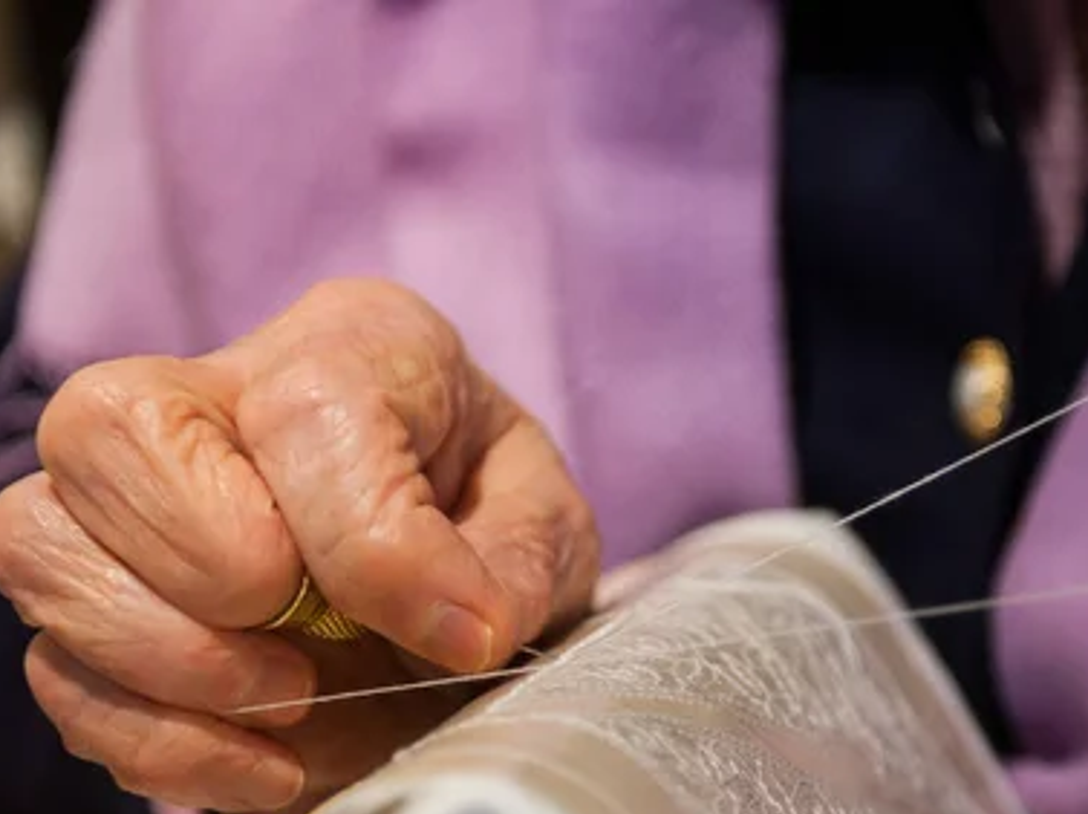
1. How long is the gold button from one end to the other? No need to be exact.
20 millimeters
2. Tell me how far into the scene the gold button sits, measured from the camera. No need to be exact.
529 millimeters
